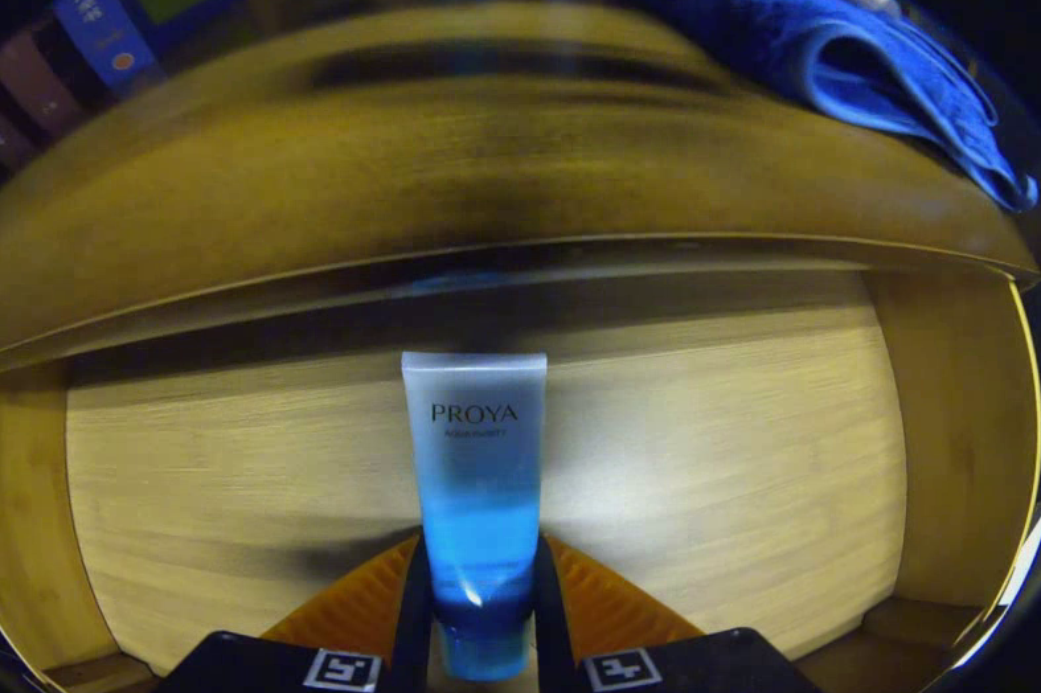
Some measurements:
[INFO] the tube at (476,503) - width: 3 cm.
